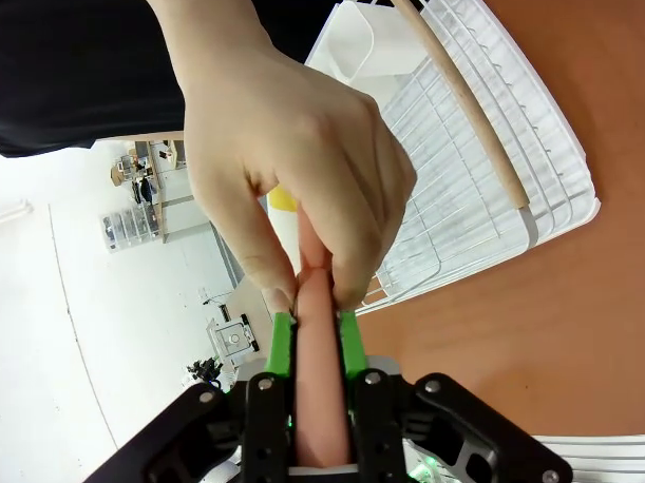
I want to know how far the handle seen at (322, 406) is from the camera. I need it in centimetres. 10.8cm
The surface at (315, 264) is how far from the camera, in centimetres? 18.5cm
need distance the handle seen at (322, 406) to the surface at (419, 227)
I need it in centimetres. 47.5cm
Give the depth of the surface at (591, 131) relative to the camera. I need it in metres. 0.295m
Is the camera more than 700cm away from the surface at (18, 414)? no
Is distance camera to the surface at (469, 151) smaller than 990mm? yes
